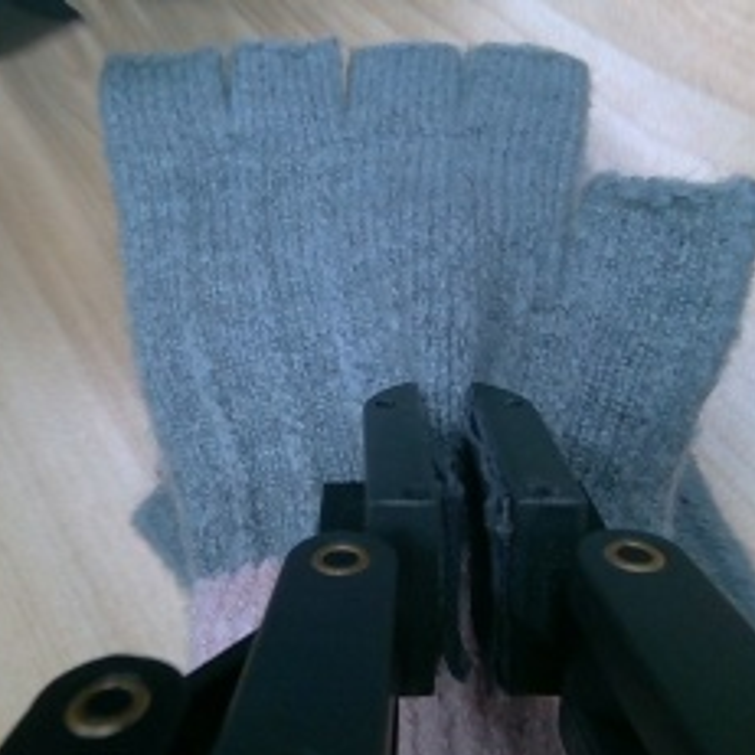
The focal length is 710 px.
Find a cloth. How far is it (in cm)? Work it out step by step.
Location: (370, 243)
Opposite edges: (137, 359), (739, 306)
Size in the image = sqrt((739 - 137)^2 + (359 - 306)^2) = 604 px
Physical size: about 9.2 cm
Distance = focal length * physical size / size in the image = 710 * 9.2 / 604 = 10.8 cm
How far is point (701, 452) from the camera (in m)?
0.154
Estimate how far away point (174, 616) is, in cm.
16.5
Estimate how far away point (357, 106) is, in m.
0.118
